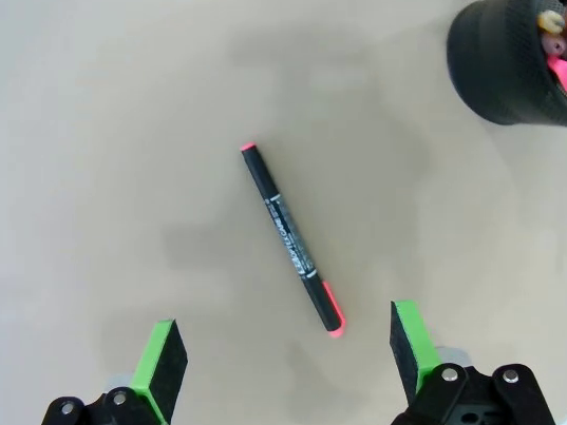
Measure how far the spot at (0, 258) and the spot at (440, 387) are from each other. (in cm) 31.6
Which is closer: the spot at (302, 399), the spot at (159, 389)? spot at (159, 389)
what is distance of the spot at (0, 258) to the camera
(in cm) 25.1
How far does the camera sit from the spot at (91, 313) (cm)? 25.7
The spot at (440, 387) — depth (cm)? 8.9
